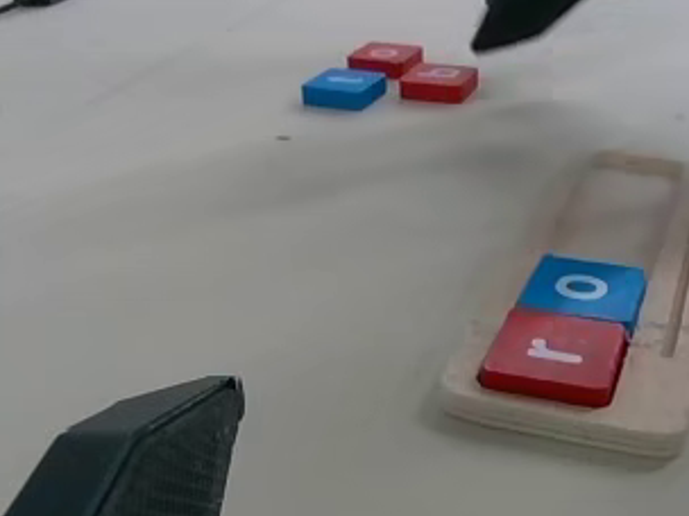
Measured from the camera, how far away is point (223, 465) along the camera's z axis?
9.9 centimetres

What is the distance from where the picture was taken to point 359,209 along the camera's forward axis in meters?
0.347

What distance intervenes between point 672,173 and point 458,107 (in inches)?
4.98

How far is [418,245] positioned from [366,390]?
0.083 meters

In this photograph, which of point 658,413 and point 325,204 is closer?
point 658,413

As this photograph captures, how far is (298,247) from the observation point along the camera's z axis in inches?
12.67

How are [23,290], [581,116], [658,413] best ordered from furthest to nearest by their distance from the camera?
[581,116], [23,290], [658,413]

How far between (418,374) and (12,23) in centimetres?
49.4

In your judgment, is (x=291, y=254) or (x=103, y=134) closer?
(x=291, y=254)

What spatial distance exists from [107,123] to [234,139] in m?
0.069

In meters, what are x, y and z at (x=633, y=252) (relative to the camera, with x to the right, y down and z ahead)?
(0.097, -0.002, 0.292)

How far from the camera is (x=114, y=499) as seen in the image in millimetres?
70

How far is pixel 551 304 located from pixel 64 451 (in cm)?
18.5

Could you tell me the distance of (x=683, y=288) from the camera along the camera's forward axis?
0.860 feet

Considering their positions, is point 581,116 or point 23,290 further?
point 581,116

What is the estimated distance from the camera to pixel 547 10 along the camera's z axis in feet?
1.232

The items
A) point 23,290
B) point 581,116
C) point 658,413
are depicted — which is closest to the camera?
point 658,413

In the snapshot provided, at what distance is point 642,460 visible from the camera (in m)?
0.210

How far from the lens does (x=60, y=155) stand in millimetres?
419

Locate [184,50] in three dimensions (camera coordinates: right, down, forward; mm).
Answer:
(-90, -119, 555)

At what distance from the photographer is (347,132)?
1.384ft

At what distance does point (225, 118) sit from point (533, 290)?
0.779ft

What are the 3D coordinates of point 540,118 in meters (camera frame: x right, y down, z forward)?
(0.093, -0.065, 0.421)
